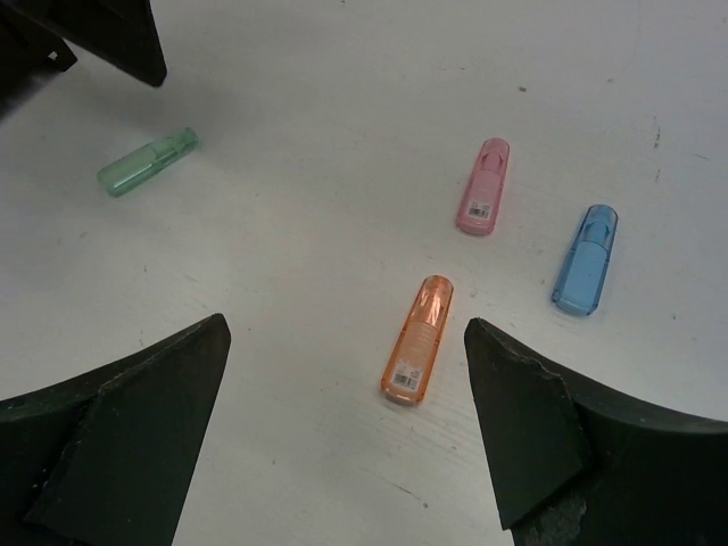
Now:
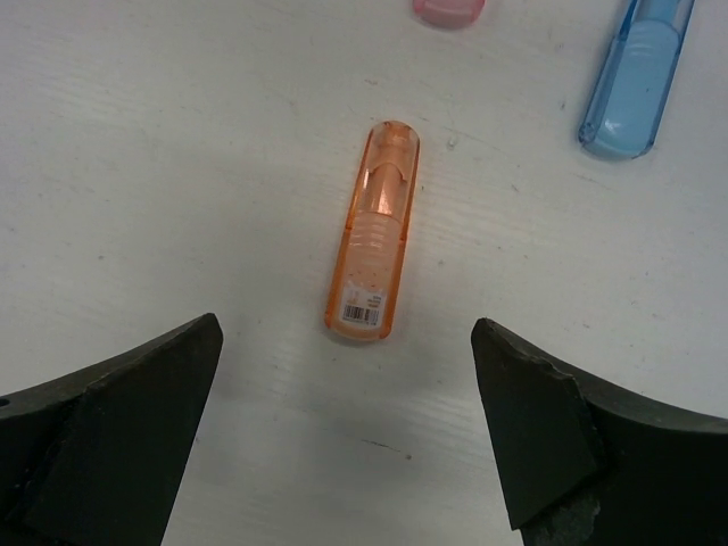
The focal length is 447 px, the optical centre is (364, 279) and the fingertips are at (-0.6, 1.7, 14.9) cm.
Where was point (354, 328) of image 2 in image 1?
[399, 389]
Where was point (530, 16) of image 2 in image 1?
[523, 235]
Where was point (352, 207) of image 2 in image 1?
[408, 319]
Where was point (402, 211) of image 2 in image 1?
[439, 324]
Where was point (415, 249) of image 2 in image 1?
[445, 352]
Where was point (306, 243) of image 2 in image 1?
[376, 339]
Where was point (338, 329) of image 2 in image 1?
[389, 389]
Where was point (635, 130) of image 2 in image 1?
[585, 296]
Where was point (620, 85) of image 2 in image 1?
[573, 272]
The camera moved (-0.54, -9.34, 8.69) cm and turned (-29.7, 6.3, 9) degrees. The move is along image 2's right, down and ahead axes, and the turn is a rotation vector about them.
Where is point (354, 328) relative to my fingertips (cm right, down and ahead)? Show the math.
Match in image 1: (399, 389)
Lens distortion: small
With the camera's turn undone = (399, 389) rotated by (29.7, -6.3, -9) degrees = (347, 150)
Shift in y = 150 - 328 = -178 px
Pixels from centre = 150 - 279 = -129 px
Depth = (focal length * move down - pixels from centre * move ahead) / shift = (447 * (-9.34) - (-129) * 8.69) / (-178) = (-4174.98 - (-1121.01)) / (-178) = -3053.97 / (-178) = 17.2 cm
Right of the camera = (x - centre x) * depth / focal length = (354 - 364) * 17.2 / 447 = -0.4 cm
Down from the camera = (y - centre y) * depth / focal length = (328 - 279) * 17.2 / 447 = 1.9 cm
From the fingertips = (right, down, depth) - fingertips = (-0.4, 1.9, 17.2) - (-0.6, 1.7, 14.9) = (0.2, 0.2, 2.3) cm
Is that point where the fingertips would close? maybe
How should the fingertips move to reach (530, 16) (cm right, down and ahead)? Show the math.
Match in image 1: (523, 235)
Lens distortion: small
With the camera's turn undone = (523, 235) rotated by (29.7, -6.3, -9) degrees = (467, -58)
Shift in y = -58 - 16 = -74 px
Pixels from centre = -58 - 279 = -337 px
Depth = (focal length * move down - pixels from centre * move ahead) / shift = (447 * (-9.34) - (-337) * 8.69) / (-74) = (-4174.98 - (-2928.53)) / (-74) = -1246.45 / (-74) = 16.8 cm
Right of the camera = (x - centre x) * depth / focal length = (530 - 364) * 16.8 / 447 = 6.2 cm
Down from the camera = (y - centre y) * depth / focal length = (16 - 279) * 16.8 / 447 = -9.9 cm
From the fingertips = (right, down, depth) - fingertips = (6.2, -9.9, 16.8) - (-0.6, 1.7, 14.9) = (6.8, -11.6, 1.9) cm
Is that point where the fingertips would close? no
